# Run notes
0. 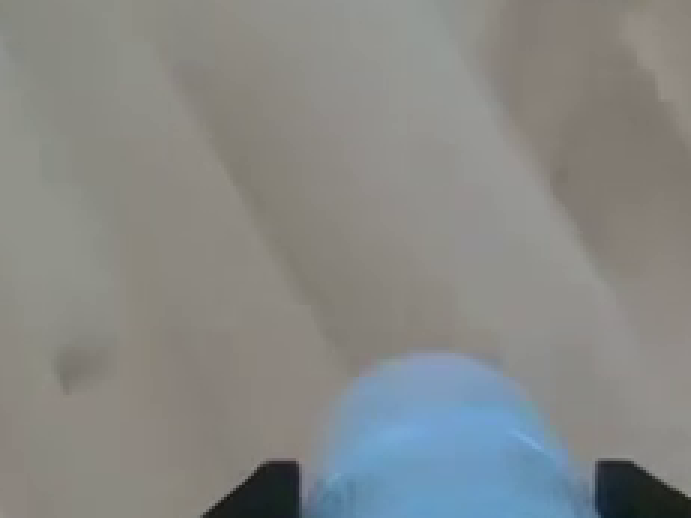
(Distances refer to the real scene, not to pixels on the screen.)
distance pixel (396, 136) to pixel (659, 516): 0.27 m.
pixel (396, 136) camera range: 0.35 m.
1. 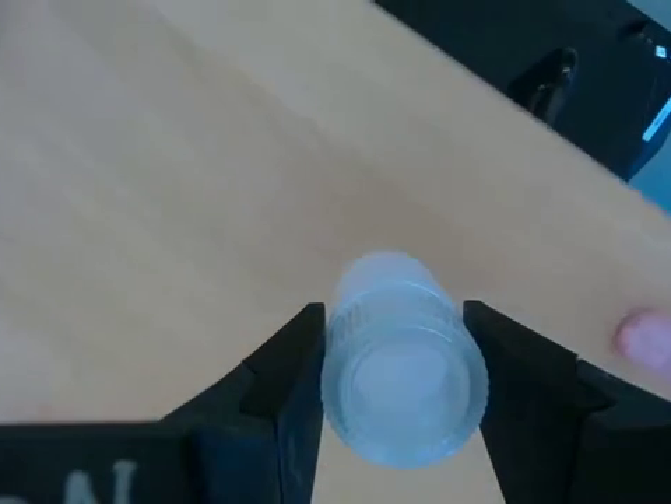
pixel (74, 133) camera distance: 0.18 m.
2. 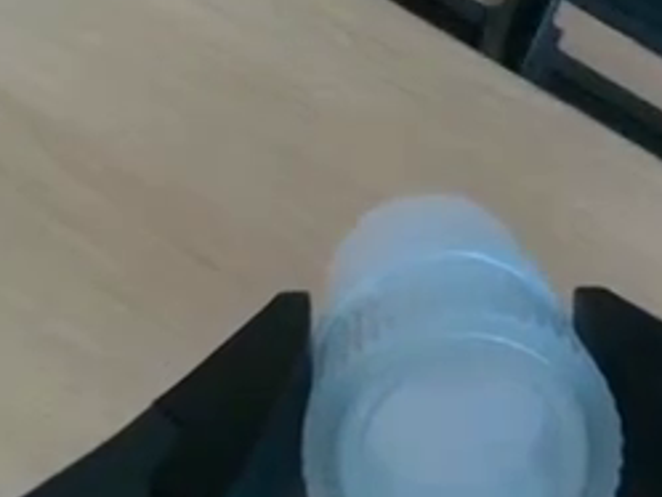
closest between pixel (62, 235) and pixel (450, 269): Pixel (450, 269).
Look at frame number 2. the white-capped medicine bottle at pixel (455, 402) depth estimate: 0.08 m.
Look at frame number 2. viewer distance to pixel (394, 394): 0.08 m.
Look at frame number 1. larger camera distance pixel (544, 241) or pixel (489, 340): Pixel (544, 241).
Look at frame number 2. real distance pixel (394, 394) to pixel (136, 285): 0.09 m.
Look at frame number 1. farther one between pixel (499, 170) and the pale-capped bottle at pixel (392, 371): Pixel (499, 170).
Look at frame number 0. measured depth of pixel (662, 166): 0.33 m.
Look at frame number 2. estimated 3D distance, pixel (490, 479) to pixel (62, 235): 0.11 m.
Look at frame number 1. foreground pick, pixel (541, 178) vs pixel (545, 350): Pixel (545, 350).
